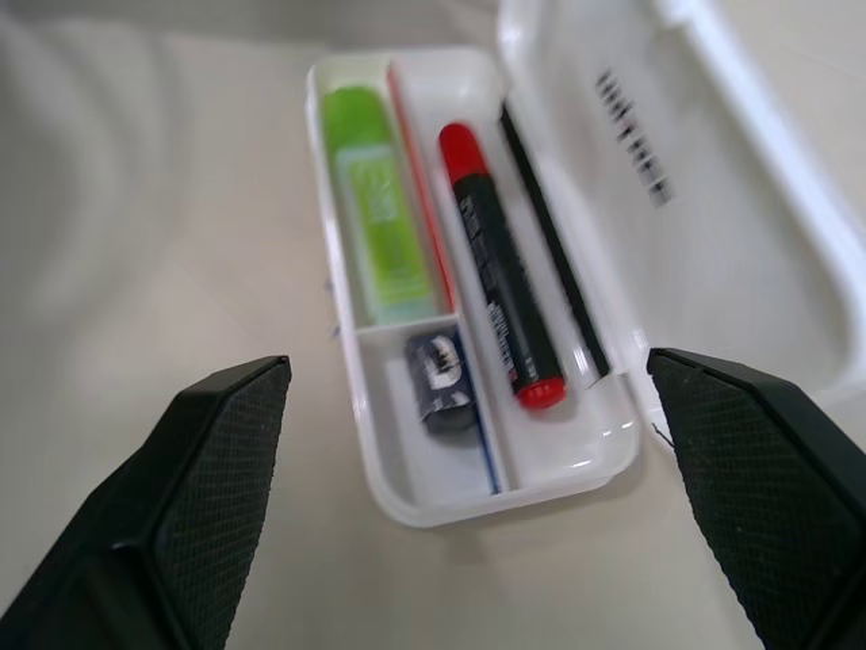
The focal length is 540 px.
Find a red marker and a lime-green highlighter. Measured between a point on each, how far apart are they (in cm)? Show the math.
Red marker: pixel (528, 352), depth ≈ 17.5 cm
Lime-green highlighter: pixel (398, 290), depth ≈ 18.5 cm
Offset in the image plane ≈ 4.8 cm
Depth offset = 18.5 - 17.5 = 1.0 cm
Total distance = √(offset in the image plane² + depth offset²) = √(4.8² + 1.0²) = 4.9 cm
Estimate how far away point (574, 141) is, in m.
0.200
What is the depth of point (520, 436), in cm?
17.5
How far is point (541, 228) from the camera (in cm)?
20.7
